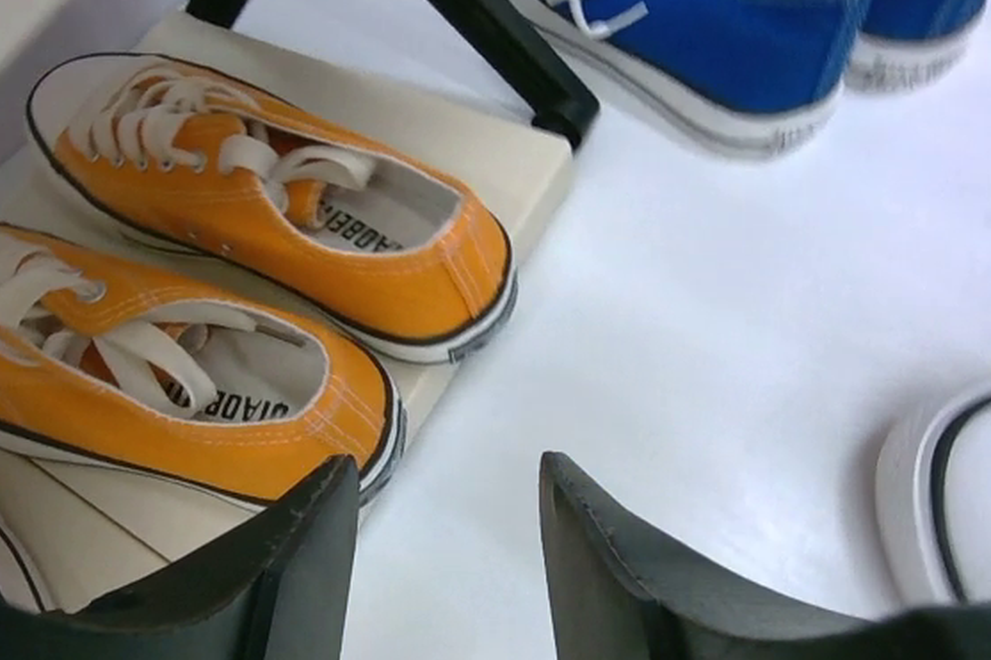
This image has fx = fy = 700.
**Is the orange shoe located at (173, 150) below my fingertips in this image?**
no

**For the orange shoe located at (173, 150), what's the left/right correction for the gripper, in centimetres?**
9.9 to the left

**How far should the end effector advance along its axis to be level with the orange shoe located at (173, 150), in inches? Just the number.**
5.6

